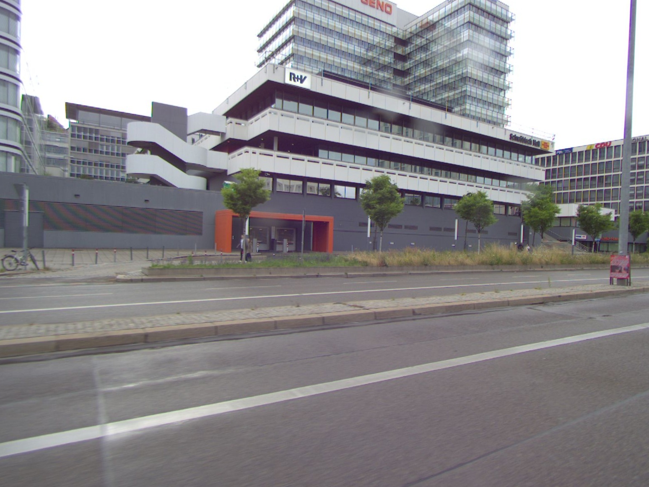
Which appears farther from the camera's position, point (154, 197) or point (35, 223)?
point (154, 197)

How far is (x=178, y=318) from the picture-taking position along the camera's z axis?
23.5 ft

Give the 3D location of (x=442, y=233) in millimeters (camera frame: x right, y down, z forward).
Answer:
(16432, -1388, 57050)

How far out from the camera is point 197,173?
167 feet

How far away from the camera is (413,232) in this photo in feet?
177

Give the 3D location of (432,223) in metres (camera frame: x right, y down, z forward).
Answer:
(14.64, -2.64, 55.77)

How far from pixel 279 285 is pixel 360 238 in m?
35.0

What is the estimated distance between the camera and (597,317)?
9017mm

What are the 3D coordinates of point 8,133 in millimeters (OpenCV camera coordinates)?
(-33502, -11245, 44226)

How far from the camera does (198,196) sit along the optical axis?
1549 inches

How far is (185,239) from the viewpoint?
38843 mm

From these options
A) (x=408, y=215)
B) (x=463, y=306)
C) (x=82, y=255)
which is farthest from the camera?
(x=408, y=215)

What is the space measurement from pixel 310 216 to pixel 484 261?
705 inches

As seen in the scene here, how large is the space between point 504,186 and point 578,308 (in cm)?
5631

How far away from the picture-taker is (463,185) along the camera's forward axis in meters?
56.8

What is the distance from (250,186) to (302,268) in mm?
5061

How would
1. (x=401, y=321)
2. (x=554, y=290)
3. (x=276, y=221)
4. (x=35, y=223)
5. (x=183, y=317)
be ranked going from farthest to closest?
(x=276, y=221), (x=35, y=223), (x=554, y=290), (x=401, y=321), (x=183, y=317)

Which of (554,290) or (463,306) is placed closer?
(463,306)

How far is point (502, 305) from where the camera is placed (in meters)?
10.7

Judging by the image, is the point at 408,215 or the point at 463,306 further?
the point at 408,215

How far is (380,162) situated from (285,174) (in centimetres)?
1313

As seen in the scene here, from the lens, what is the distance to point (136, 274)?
17.0m

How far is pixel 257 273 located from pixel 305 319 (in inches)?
472
